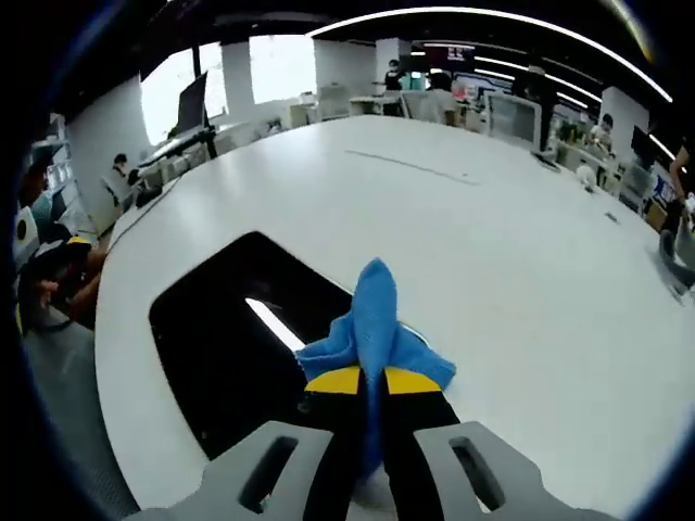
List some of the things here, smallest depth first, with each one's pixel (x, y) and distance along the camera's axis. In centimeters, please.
black glossy panel: [227, 372]; 12.4 cm
office chair: [516, 121]; 105.9 cm
office chair: [412, 102]; 164.3 cm
office chair: [332, 100]; 283.8 cm

